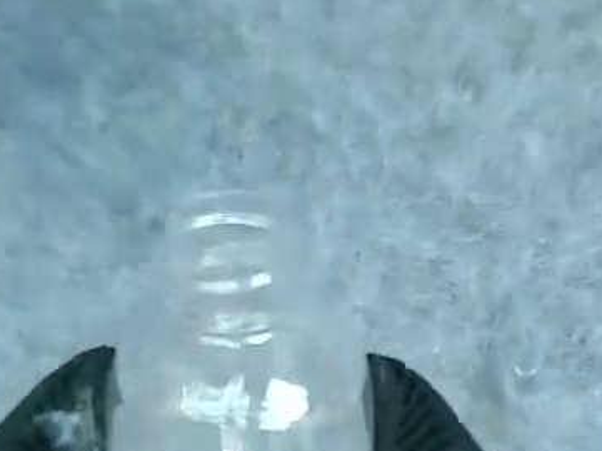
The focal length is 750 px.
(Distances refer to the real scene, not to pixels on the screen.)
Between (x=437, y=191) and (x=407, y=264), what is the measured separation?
0.020m

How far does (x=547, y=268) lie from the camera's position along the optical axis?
0.644 feet

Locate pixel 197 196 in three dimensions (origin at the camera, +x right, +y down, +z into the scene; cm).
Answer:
(-2.5, -0.7, 18.4)

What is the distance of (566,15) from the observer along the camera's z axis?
17.5cm

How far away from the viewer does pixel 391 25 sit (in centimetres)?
17.4

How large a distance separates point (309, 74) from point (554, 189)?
6.7 cm

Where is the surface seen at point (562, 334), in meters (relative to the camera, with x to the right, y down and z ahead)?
(0.069, 0.029, 0.203)

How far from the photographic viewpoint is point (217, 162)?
0.182 m

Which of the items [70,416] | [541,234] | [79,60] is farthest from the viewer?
[541,234]

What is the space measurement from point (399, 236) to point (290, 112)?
42 millimetres

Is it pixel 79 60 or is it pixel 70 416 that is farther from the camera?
pixel 79 60

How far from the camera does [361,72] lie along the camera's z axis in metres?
0.177

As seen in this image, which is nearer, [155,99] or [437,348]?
[155,99]

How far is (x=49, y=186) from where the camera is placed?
18.1 cm

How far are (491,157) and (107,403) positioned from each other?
115 millimetres

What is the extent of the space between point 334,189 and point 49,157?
7.0 centimetres

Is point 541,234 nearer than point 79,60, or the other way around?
point 79,60

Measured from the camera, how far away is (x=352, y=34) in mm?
174

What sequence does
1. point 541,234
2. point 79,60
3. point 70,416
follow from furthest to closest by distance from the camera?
point 541,234 → point 79,60 → point 70,416

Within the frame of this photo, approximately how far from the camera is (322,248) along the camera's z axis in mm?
190

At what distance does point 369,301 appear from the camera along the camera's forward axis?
19.7cm

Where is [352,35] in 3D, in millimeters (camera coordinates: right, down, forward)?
(12, -43, 174)
